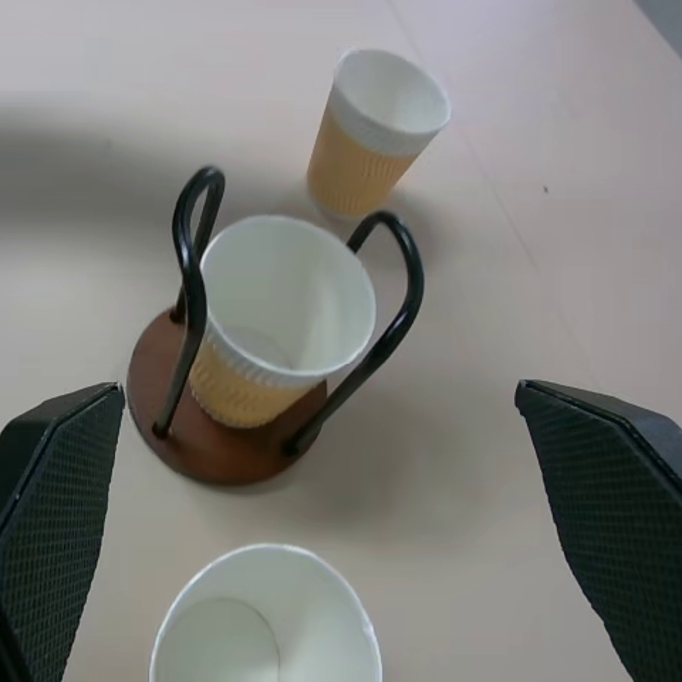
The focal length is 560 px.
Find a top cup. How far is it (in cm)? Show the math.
Pixel: (387, 107)
Opposite edges: (311, 191), (414, 65)
Size in pixels = sqrt((414 - 311)**2 + (191 - 65)**2) = 163 px
Physical size ~ 9.7 cm
Depth = focal length * physical size / size in pixels = 560 * 9.7 / 163 = 33.3 cm
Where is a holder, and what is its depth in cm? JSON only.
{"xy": [206, 451], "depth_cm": 27.2}
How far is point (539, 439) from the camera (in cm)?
9.6
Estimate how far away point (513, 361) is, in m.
0.362
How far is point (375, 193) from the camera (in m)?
0.358
